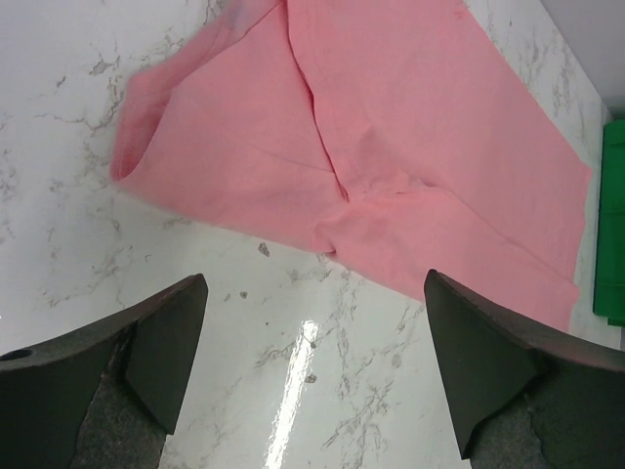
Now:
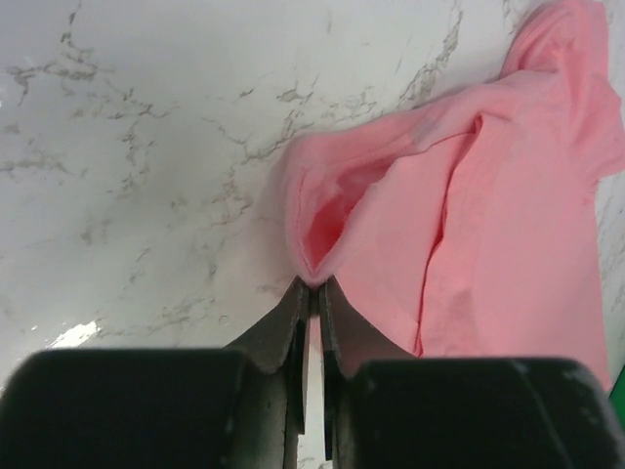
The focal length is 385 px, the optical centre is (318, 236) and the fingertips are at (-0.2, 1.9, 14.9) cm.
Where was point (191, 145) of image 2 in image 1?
[40, 139]
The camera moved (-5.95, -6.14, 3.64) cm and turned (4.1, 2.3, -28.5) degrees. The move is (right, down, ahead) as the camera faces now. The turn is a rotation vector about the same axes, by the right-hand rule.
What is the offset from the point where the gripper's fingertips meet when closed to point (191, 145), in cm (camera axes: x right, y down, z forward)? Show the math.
Match in image 1: (40, 139)
Lens distortion: small
Without the rotation = (40, 139) rotated by (-4.1, -2.3, 28.5) degrees = (99, 41)
Shift in y = 41 - 145 = -104 px
Pixels from centre = 41 - 236 = -195 px
Depth = (focal length · move down - pixels from centre · move ahead) / shift = (385 · (-6.14) - (-195) · 3.64) / (-104) = (-2363.9 - (-709.8)) / (-104) = -1654.1 / (-104) = 15.9 cm
Right of the camera = (x - centre x) · depth / focal length = (191 - 318) · 15.9 / 385 = -5.2 cm
Down from the camera = (y - centre y) · depth / focal length = (145 - 236) · 15.9 / 385 = -3.8 cm
Offset = (right, down, depth) - fingertips = (-5.2, -3.8, 15.9) - (-0.2, 1.9, 14.9) = (-5.0, -5.7, 1.0) cm
Would closing now pinch that exact spot? no
